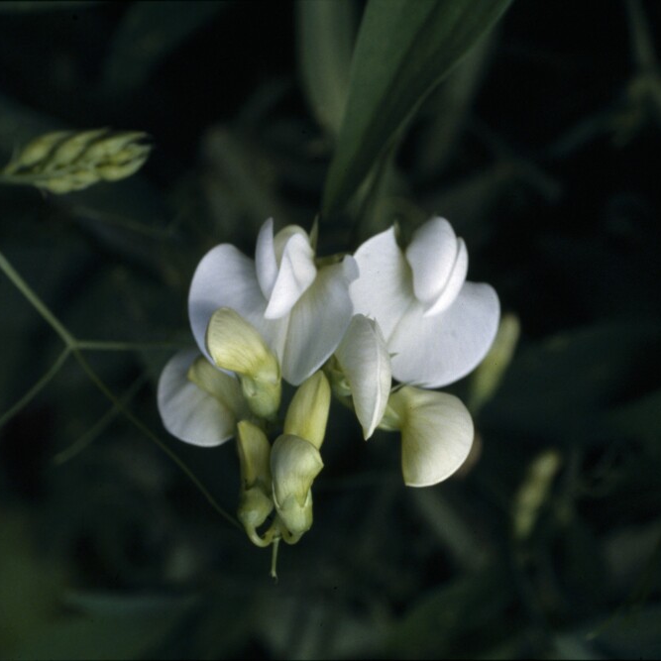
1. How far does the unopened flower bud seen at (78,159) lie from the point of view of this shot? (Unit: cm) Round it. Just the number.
17
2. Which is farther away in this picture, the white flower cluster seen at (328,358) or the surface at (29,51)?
surface at (29,51)
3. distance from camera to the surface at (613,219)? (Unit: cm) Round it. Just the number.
28
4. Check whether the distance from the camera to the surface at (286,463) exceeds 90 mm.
yes
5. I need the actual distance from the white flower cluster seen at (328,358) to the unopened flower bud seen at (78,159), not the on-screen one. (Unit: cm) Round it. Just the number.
5
